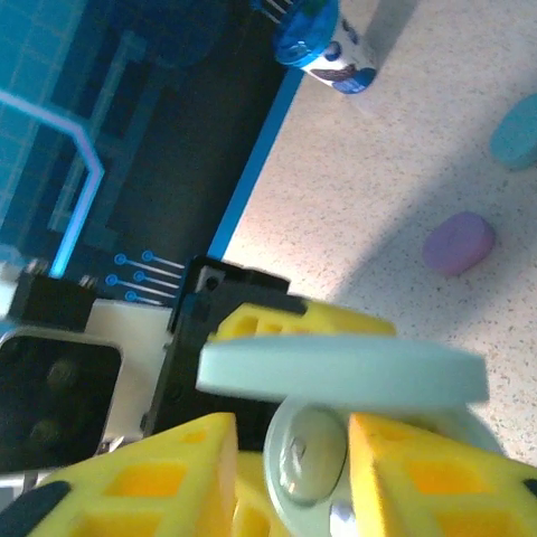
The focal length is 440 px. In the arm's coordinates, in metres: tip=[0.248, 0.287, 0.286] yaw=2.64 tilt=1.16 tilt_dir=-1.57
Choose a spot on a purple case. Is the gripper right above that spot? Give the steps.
Purple case: pixel (458, 243)
Spot straight below the gripper: (335, 440)
Error right in the picture: about -0.063 m, after correcting for the viewing angle (in raw pixels, the point is right of the landing spot)
Error up in the picture: about 0.174 m
Picture right, in the arm's axes = (cos(yaw), sin(yaw)) = (cos(2.64), sin(2.64)) = (-0.877, 0.481)
Picture up, in the arm's axes = (-sin(yaw), cos(yaw)) = (-0.481, -0.877)
Move = error right * picture right + error up * picture up = -0.063 * (-0.877, 0.481) + 0.174 * (-0.481, -0.877) = (-0.028, -0.183) m
Goal = tip + move = (0.248, 0.287) + (-0.028, -0.183) = (0.220, 0.104) m
Distance to move = sqrt((-0.028)^2 + (-0.183)^2) = 0.185 m
Lined up (within 0.02 m)? 0.185 >= 0.02, so no
